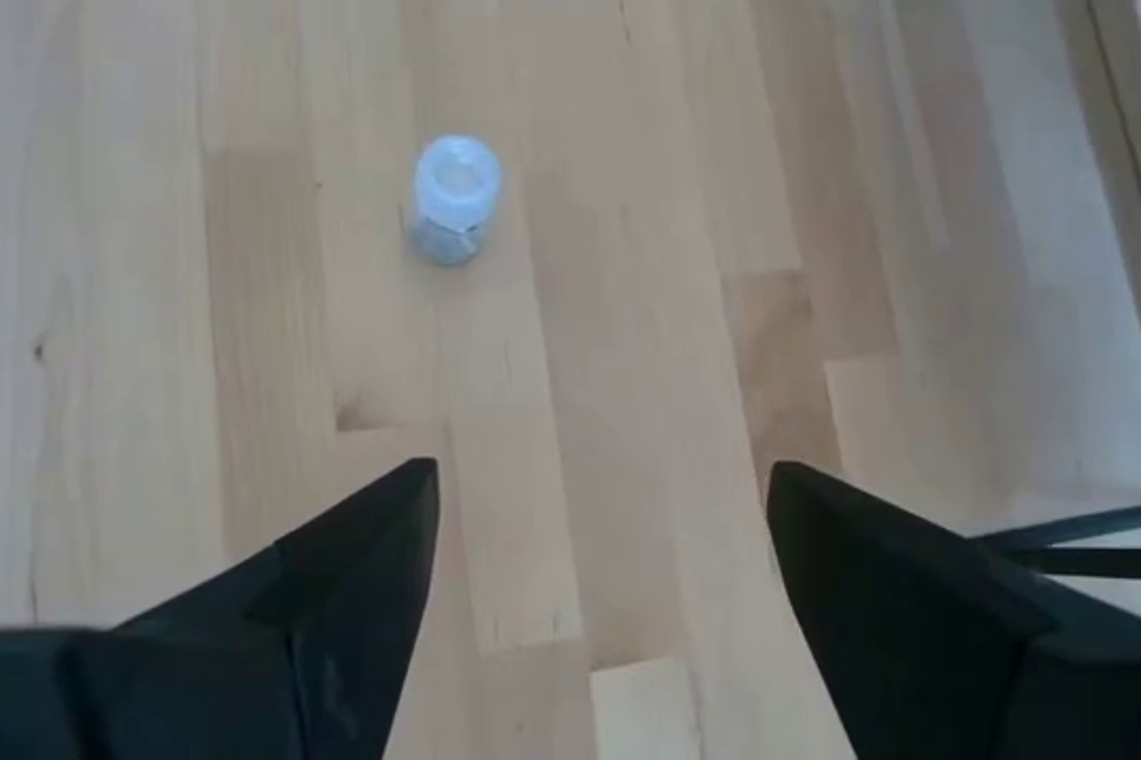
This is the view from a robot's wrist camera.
[request] What width must the gripper clear to close on the small whitish medicine bottle near x=457, y=176 in inches? Answer in a sentence.
[reply] It measures about 1.2 in.
[request] Estimate depth: the small whitish medicine bottle near x=457, y=176. (Unit: inches) Tell me briefly.
[reply] 10.3 in, roughly.
